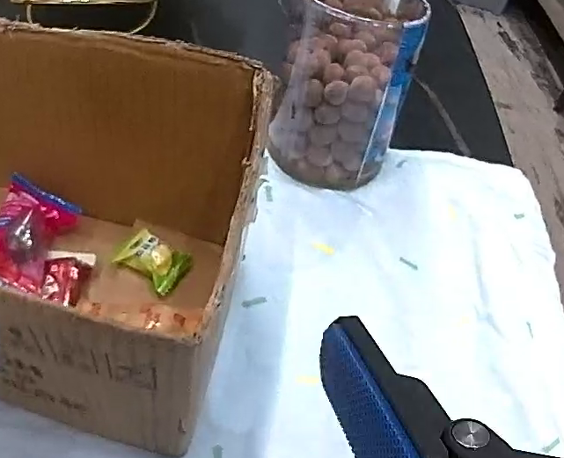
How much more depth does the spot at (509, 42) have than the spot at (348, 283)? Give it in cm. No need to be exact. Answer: The spot at (509, 42) is farther by 110 cm.
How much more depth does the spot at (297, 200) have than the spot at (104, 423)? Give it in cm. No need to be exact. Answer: The spot at (297, 200) is farther by 16 cm.
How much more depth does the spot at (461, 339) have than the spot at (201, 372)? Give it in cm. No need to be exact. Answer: The spot at (461, 339) is farther by 15 cm.
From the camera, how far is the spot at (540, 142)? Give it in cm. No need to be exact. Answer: About 117 cm from the camera.
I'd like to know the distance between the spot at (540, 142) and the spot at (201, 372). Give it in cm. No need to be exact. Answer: Close to 120 cm.
